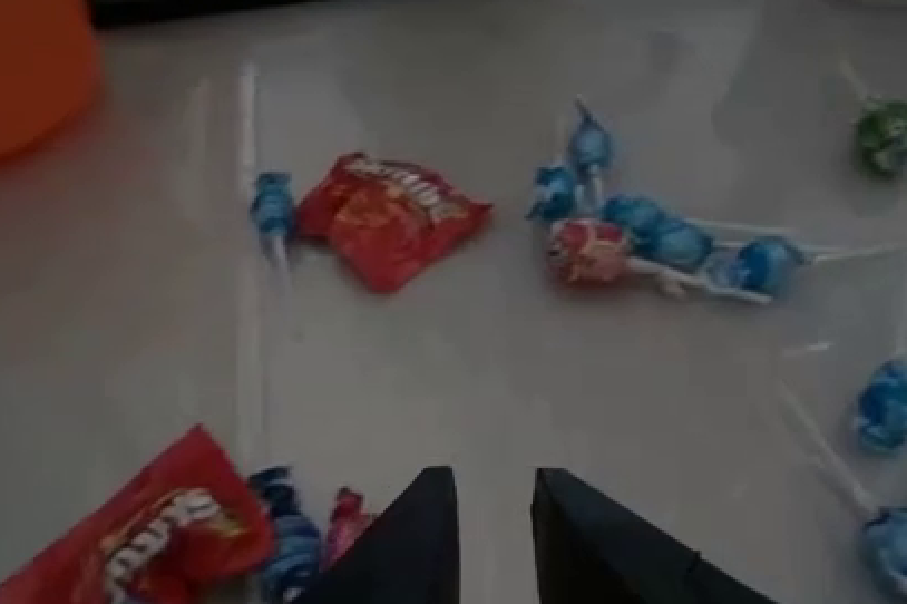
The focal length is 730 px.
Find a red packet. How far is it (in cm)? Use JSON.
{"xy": [174, 536], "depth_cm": 20.9}
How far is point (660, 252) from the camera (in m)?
0.286
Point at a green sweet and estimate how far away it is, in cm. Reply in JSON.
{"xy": [894, 132], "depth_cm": 31.2}
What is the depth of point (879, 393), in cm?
23.5
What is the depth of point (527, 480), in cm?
24.1
